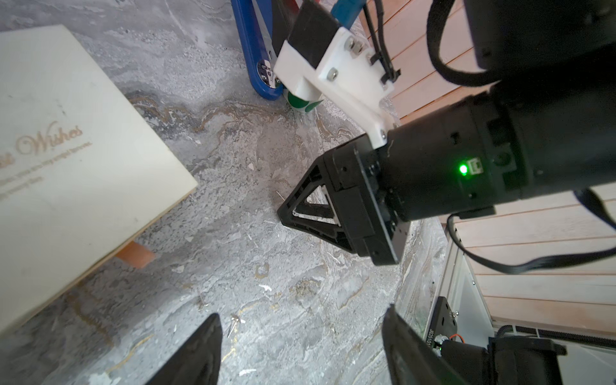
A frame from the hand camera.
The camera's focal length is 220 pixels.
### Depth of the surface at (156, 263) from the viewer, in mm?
134 millimetres or so.

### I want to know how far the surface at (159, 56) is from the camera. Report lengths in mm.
I'd say 160 millimetres.

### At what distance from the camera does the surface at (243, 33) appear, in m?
The surface at (243, 33) sits about 0.210 metres away.

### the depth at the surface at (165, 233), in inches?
Depth: 5.5 inches.

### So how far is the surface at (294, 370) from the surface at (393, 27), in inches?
22.6 inches or so.

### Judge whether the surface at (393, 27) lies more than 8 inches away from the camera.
yes

